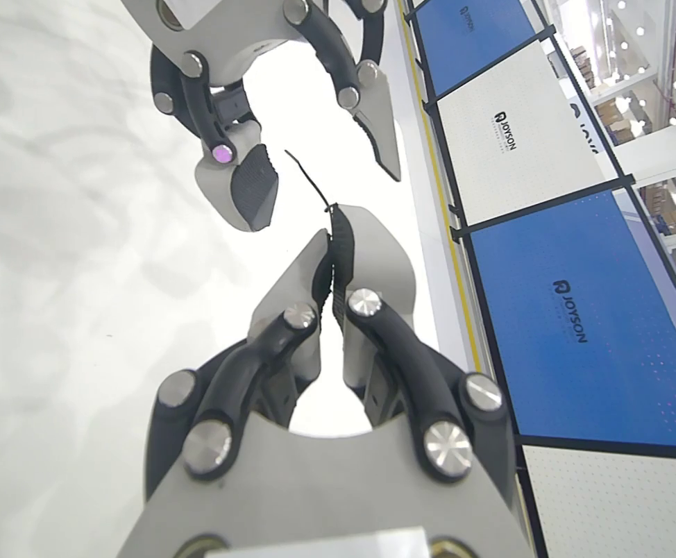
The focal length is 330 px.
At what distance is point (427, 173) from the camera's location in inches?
91.49

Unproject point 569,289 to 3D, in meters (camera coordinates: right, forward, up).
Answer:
(1.436, 1.952, -0.043)

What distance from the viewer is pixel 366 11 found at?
11.7cm

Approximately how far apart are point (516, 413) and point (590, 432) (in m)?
0.36

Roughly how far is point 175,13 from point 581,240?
2.41 meters

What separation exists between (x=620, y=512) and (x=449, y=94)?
2.94 meters

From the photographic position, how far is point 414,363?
76 mm

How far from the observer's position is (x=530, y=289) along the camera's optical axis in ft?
6.83

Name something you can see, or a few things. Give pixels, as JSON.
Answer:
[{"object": "thin black zip tie", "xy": [307, 181]}]

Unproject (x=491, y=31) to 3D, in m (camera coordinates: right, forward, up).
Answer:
(1.327, 2.368, 2.117)

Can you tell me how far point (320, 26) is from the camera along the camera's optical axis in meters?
0.11

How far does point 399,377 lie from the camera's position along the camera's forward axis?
0.08 metres

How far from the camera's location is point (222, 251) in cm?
25.9

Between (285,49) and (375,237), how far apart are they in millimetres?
406

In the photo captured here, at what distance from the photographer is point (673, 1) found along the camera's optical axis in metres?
3.04

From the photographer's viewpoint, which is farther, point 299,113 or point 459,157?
point 459,157

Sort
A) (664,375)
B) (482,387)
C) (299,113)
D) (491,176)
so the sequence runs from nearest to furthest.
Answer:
(482,387)
(299,113)
(664,375)
(491,176)

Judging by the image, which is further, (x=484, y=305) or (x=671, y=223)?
(x=671, y=223)
